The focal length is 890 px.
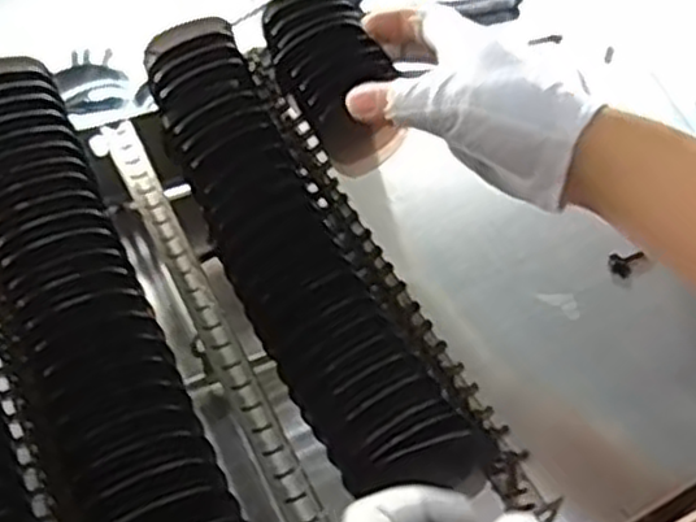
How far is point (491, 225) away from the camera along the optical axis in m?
0.556

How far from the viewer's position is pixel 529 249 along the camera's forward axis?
1.811 ft

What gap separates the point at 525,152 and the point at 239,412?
17.5 cm

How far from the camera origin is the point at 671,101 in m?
0.592

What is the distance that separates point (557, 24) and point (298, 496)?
1.552ft

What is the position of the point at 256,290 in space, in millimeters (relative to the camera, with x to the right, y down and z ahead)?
(-42, 14, 415)

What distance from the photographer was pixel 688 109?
58.6 cm

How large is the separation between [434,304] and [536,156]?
0.609 ft

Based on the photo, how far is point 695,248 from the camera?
1.229ft

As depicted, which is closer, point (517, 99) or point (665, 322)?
point (517, 99)

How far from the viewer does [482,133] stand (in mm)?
412

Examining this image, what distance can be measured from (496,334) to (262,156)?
0.685ft

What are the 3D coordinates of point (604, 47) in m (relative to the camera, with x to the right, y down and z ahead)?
(0.187, -0.154, 0.667)

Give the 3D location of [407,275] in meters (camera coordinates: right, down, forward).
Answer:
(0.038, 0.011, 0.579)

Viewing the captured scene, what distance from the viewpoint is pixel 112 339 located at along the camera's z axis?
1.154ft

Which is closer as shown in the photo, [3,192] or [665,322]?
[3,192]

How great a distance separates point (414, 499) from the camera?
320 millimetres

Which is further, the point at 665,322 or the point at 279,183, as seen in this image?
the point at 665,322

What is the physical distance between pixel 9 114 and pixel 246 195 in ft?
0.392

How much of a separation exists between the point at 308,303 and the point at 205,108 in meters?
0.132

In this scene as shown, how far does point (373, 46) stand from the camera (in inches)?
18.93
